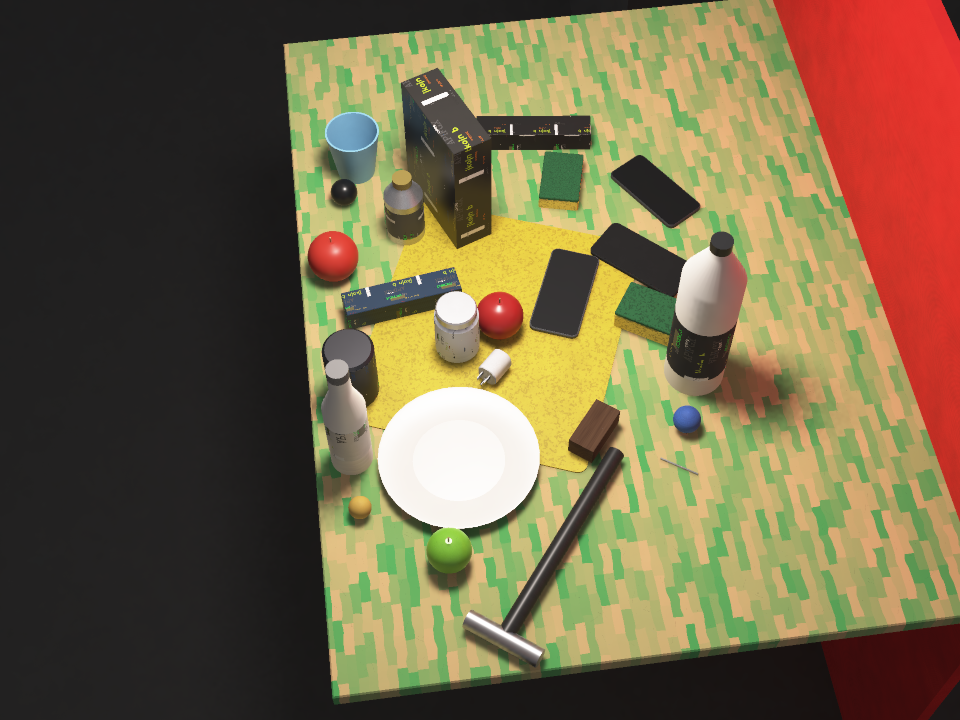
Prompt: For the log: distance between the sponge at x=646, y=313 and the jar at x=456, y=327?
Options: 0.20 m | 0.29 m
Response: 0.29 m

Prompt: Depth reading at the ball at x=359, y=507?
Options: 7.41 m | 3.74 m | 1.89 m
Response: 1.89 m

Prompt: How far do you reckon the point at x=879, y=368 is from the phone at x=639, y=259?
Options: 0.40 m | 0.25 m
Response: 0.40 m

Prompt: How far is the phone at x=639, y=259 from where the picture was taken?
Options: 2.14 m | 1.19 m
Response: 2.14 m

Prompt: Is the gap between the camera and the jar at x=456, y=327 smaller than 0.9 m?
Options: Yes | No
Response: No

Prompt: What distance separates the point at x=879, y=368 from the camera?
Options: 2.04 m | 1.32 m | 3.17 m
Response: 2.04 m

